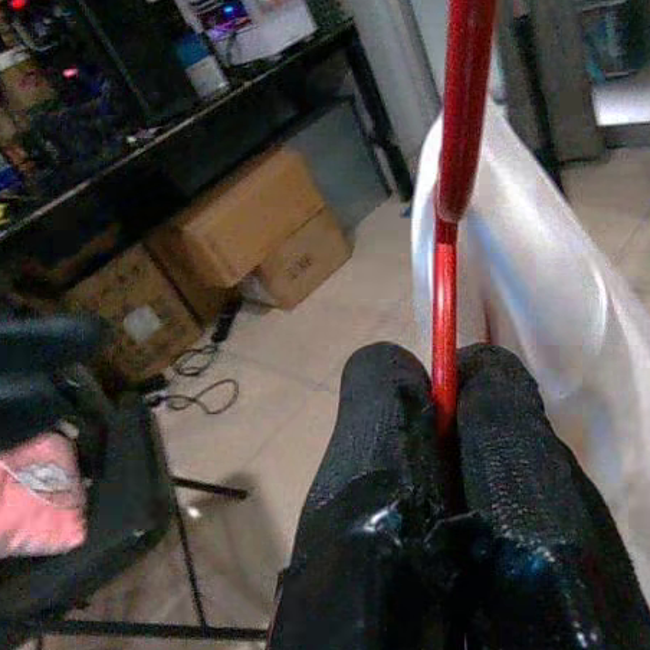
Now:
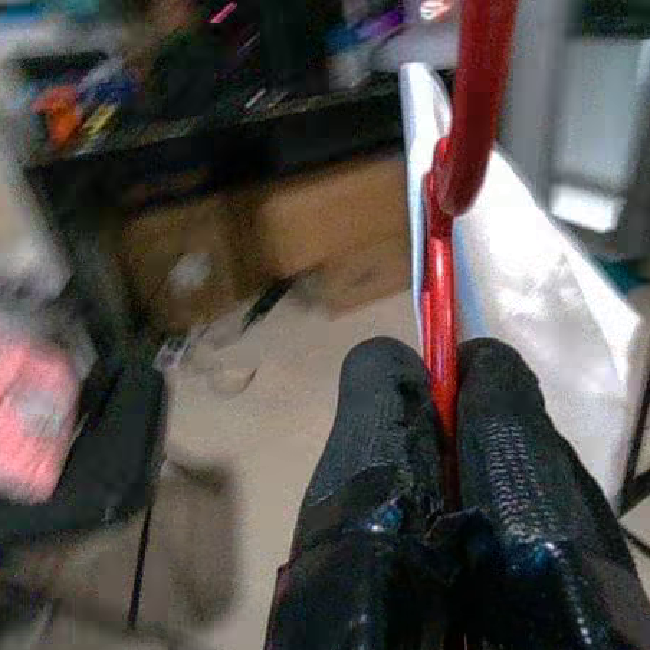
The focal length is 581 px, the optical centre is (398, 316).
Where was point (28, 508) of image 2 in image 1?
[67, 555]
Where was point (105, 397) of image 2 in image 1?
[101, 445]
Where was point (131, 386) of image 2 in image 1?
[121, 427]
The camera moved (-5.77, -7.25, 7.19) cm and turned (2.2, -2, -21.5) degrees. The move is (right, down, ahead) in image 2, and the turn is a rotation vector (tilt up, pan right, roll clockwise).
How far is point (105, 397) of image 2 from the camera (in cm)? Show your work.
Same point in image 1: (101, 445)
Lens distortion: small
Corrected for the turn = (101, 445) rotated by (-2.2, 2, 21.5) degrees = (94, 352)
Shift in y = 352 - 397 = -45 px
Pixels from centre = 352 - 316 = 36 px
Depth = (focal length · move down - pixels from centre · move ahead) / shift = (581 · (-7.25) - 36 · 7.19) / (-45) = (-4212.25 - 258.84) / (-45) = -4471.09 / (-45) = 99.4 cm
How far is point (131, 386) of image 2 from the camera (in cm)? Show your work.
Same point in image 1: (121, 427)
Lens distortion: small
Corrected for the turn = (121, 427) rotated by (-2.2, 2, 21.5) degrees = (119, 343)
Shift in y = 343 - 386 = -43 px
Pixels from centre = 343 - 316 = 27 px
Depth = (focal length · move down - pixels from centre · move ahead) / shift = (581 · (-7.25) - 27 · 7.19) / (-43) = (-4212.25 - 194.13) / (-43) = -4406.38 / (-43) = 102.5 cm
